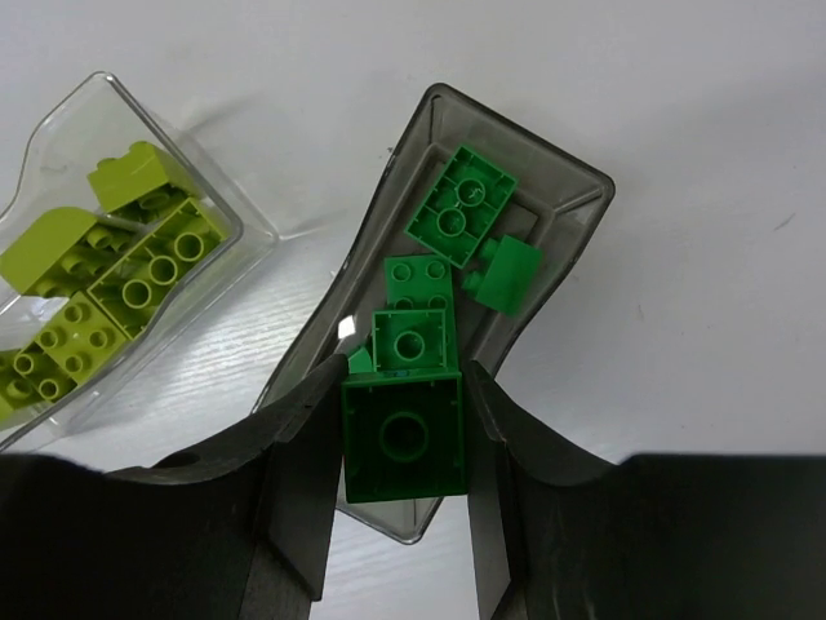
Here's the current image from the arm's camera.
1. Comparing closeness to the camera, which of these claims is a mistake: the green brick near (403, 413) is nearer or the green lego near (471, 193) is nearer?
The green lego is nearer
2. Adding atmospheric haze in post, where far objects fade toward gray, which of the green brick near (403, 413) or the green lego near (471, 193) would fade more toward gray?
The green lego
